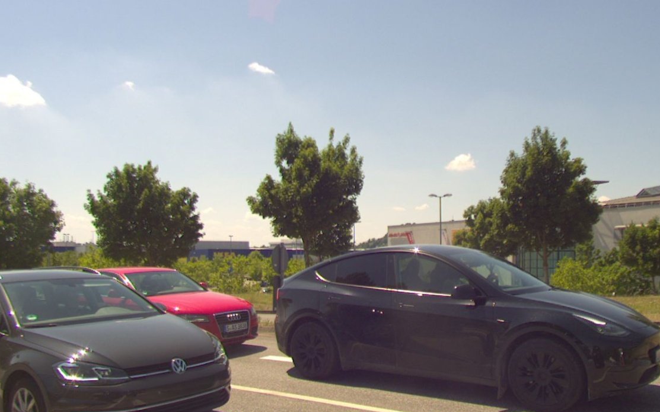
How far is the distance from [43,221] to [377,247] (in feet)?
136

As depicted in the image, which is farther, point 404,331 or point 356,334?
point 356,334

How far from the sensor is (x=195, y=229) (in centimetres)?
3966

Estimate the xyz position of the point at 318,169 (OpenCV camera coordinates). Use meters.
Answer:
(-0.57, -1.68, 29.02)

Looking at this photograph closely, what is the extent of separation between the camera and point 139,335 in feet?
15.7

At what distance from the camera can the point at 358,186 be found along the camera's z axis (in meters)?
30.0

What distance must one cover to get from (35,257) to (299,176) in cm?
2399

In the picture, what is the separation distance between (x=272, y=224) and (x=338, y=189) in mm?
4887

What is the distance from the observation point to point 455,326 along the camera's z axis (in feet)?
19.4

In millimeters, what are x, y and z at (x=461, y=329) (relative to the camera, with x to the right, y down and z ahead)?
(1326, 1211, 5837)

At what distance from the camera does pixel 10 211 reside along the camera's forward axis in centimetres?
4130

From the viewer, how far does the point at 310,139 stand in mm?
30183

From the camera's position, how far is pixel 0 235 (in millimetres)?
41629

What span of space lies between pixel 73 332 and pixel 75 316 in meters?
1.77

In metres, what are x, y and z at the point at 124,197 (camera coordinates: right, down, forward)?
(-12.69, -0.49, 37.36)

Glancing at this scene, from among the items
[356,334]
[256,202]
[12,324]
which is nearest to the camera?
[12,324]

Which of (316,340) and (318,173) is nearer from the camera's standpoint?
(316,340)

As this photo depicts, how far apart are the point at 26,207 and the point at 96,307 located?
132ft

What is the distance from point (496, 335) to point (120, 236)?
35368 millimetres

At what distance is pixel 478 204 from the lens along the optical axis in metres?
38.7

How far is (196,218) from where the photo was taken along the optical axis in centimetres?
3997

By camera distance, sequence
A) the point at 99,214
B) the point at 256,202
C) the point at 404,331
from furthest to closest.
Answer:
1. the point at 99,214
2. the point at 256,202
3. the point at 404,331

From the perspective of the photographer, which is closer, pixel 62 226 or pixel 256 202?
pixel 256 202
